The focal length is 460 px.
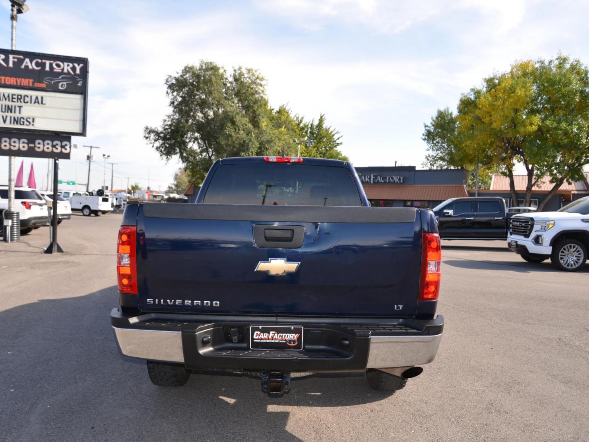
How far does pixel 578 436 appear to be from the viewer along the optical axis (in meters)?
3.22

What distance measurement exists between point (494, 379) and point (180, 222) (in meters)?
3.26

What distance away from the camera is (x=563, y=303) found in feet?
25.3

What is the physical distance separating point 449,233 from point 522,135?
49.6ft

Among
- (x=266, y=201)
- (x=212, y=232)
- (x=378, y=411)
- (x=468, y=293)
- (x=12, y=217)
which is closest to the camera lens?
(x=212, y=232)

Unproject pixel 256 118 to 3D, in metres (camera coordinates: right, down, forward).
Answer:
(-3.45, -9.23, 41.48)

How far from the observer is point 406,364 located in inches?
116

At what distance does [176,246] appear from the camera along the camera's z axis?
2.96 m

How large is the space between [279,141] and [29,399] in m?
38.4

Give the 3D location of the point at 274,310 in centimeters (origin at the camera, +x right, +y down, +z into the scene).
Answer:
(-13, 58, 302)

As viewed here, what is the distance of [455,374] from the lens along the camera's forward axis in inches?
174

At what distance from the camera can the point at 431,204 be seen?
133ft

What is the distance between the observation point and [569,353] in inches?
201

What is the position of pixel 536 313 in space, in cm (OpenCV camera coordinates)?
(365, 139, 702)

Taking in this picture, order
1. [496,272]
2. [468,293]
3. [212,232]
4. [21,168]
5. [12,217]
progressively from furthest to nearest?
[21,168] > [12,217] > [496,272] > [468,293] > [212,232]

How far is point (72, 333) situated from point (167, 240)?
3.25m

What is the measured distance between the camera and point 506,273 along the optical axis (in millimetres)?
11225

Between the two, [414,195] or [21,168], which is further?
[21,168]

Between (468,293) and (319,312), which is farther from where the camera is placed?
(468,293)

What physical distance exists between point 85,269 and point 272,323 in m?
8.68

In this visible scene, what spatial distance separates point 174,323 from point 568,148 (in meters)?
31.3

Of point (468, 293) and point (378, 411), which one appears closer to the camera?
point (378, 411)

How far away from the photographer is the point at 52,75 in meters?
12.9
